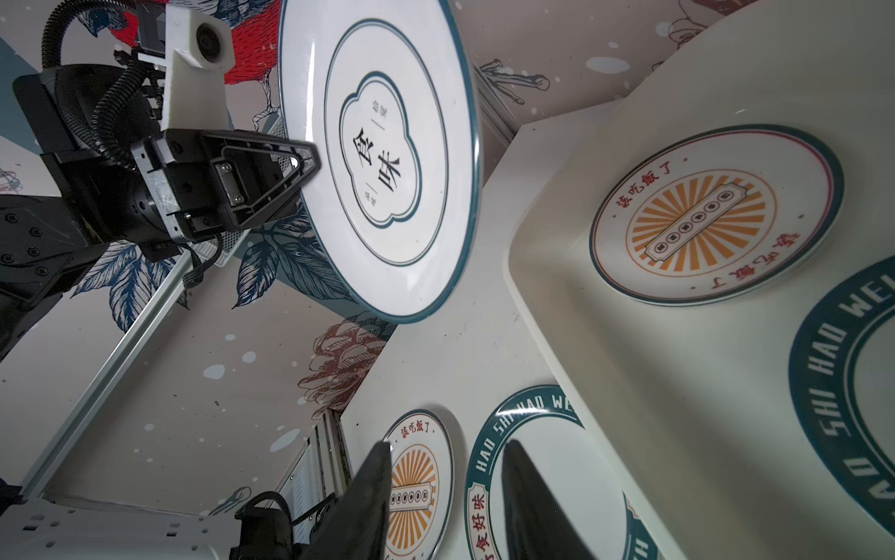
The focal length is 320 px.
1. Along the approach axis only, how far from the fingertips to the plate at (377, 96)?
12 cm
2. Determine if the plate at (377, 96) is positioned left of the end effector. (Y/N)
Y
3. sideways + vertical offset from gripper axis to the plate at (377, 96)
3 cm to the left / 9 cm up
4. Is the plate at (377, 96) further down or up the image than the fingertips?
up
